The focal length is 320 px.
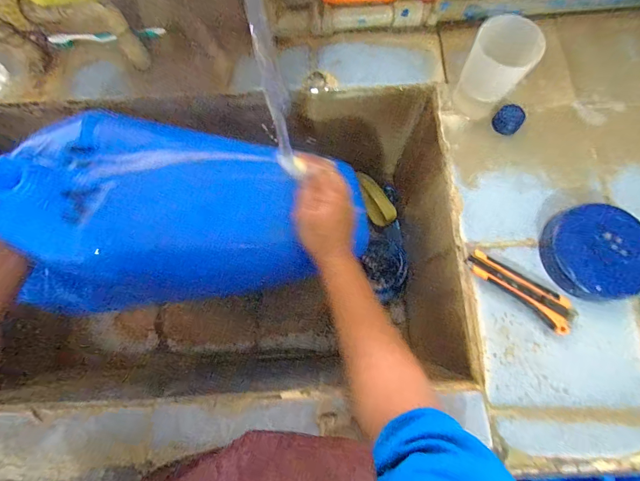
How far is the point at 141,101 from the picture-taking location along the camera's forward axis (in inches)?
19.91

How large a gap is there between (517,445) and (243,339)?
0.501 meters

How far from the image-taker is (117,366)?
64.4 cm

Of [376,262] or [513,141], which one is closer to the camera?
[513,141]

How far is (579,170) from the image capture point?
44.9 centimetres

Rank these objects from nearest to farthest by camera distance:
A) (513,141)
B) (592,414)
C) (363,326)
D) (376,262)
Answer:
(363,326) < (592,414) < (513,141) < (376,262)

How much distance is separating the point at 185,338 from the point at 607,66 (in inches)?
34.81

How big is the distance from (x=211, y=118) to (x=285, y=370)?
50.3 cm

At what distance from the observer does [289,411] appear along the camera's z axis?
0.379m

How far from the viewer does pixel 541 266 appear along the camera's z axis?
403mm

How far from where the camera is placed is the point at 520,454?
1.187 feet

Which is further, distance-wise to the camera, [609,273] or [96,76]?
[96,76]

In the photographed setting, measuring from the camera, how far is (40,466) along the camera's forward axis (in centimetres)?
37.0

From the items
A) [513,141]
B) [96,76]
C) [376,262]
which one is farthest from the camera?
[376,262]

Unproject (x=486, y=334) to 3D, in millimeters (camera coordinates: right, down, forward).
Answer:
(202, 114, 393)

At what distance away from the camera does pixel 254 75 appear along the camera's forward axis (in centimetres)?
49.7

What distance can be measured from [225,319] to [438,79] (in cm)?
60.2

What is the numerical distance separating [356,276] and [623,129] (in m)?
0.460

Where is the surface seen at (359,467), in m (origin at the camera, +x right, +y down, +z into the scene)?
(0.024, 0.141, 0.202)

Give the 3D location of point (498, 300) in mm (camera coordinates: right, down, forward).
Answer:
(223, 75, 403)

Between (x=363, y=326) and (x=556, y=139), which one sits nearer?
(x=363, y=326)

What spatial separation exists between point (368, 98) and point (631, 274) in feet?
1.368

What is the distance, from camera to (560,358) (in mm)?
385
